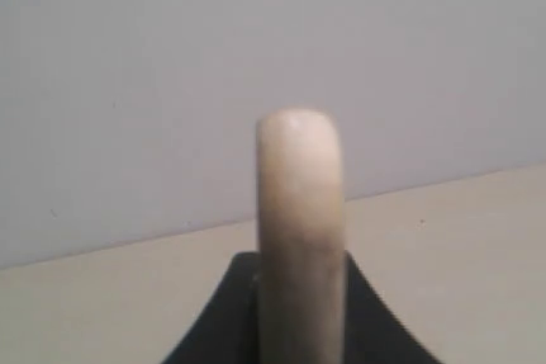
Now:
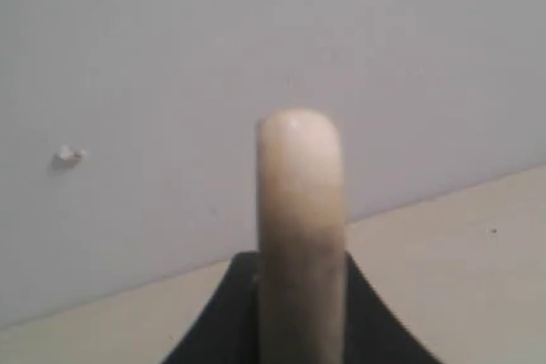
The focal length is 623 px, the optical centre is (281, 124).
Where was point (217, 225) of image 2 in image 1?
[55, 224]
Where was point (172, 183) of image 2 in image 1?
[15, 183]
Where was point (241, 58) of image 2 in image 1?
[73, 82]
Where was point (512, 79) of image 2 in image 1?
hidden
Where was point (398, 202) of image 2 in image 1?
[215, 221]
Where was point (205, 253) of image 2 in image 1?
[46, 247]
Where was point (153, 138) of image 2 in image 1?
out of view
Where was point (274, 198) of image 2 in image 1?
moved
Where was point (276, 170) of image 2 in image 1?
moved
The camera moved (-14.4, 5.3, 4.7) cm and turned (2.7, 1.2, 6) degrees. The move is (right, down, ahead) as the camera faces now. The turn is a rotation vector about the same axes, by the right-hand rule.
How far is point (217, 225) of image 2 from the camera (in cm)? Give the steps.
Match in image 1: (55, 224)
Lens distortion: small
Corrected for the turn = (55, 224) rotated by (-2.7, -1.2, -6) degrees = (51, 279)
Disparity in x = 51 - 217 = -166 px
Pixels from centre = 51 - 281 = -230 px
Depth = (focal length × move right - pixels from centre × move ahead) / disparity = (623 × (-14.4) - (-230) × 4.7) / (-166) = (-8971.2 - (-1081)) / (-166) = -7890.2 / (-166) = 47.5 cm
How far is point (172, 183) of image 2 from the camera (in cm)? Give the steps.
Match in image 1: (15, 183)
Lens distortion: small
Corrected for the turn = (15, 183) rotated by (-2.7, -1.2, -6) degrees = (7, 242)
Disparity in x = 7 - 172 = -165 px
Pixels from centre = 7 - 281 = -274 px
Depth = (focal length × move right - pixels from centre × move ahead) / disparity = (623 × (-14.4) - (-274) × 4.7) / (-165) = (-8971.2 - (-1287.8)) / (-165) = -7683.4 / (-165) = 46.6 cm
